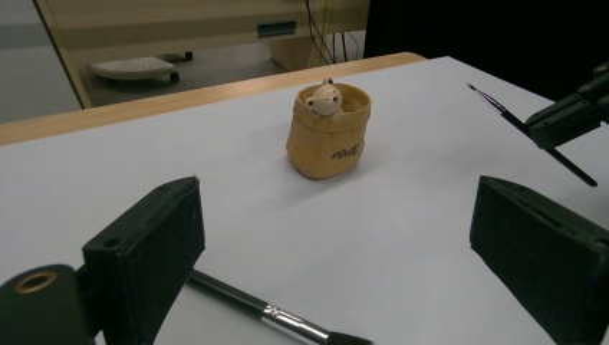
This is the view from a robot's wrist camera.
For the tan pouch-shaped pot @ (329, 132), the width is 75 millimetres.
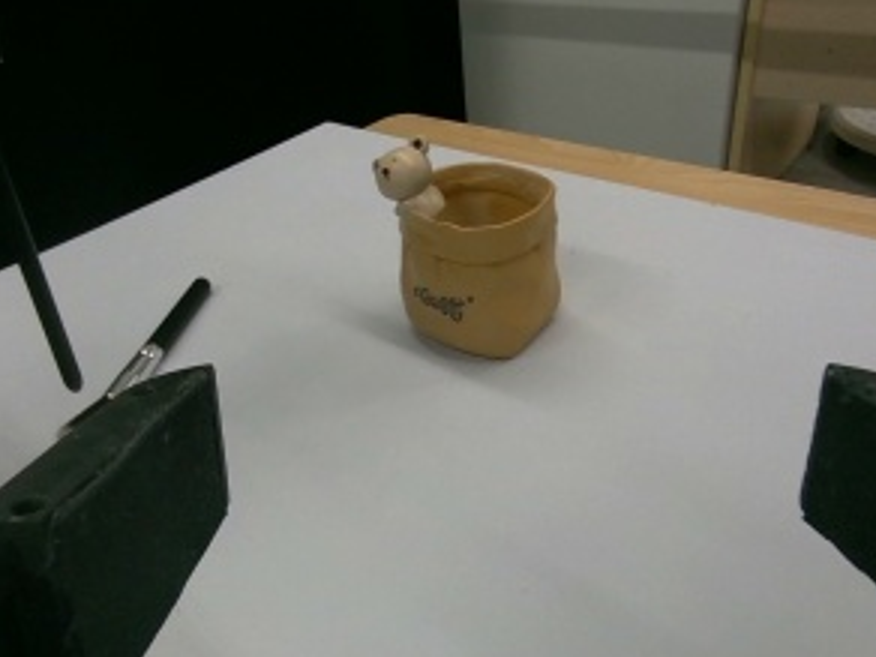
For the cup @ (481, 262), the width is 75 millimetres.
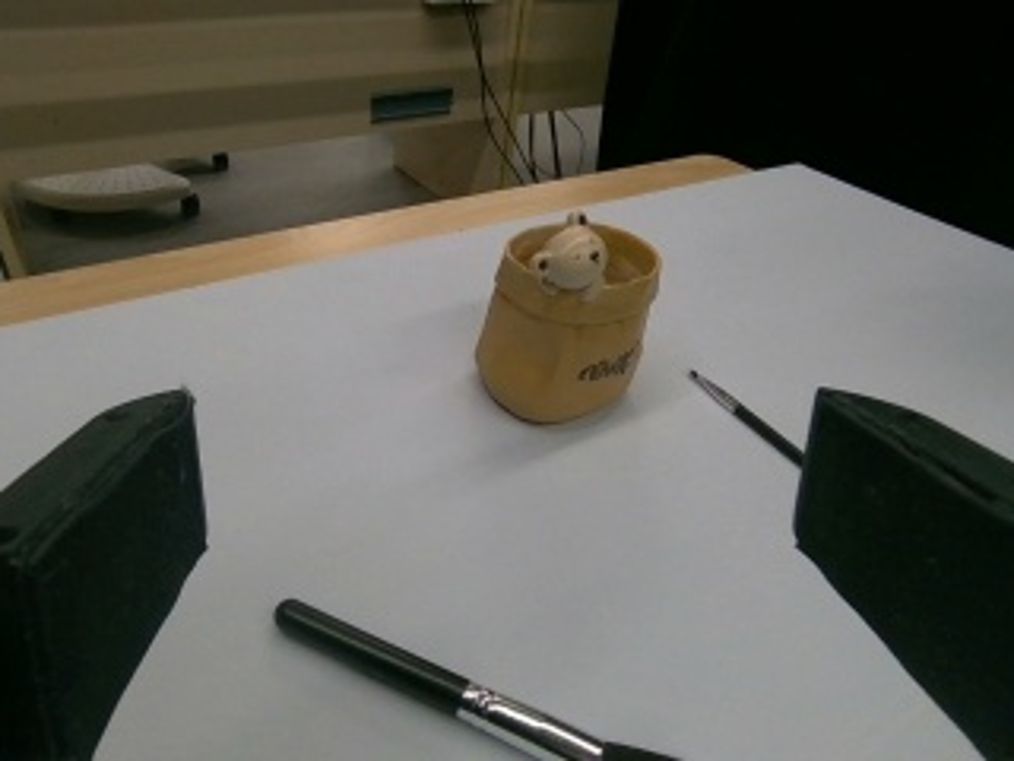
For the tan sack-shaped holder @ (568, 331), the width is 75 millimetres.
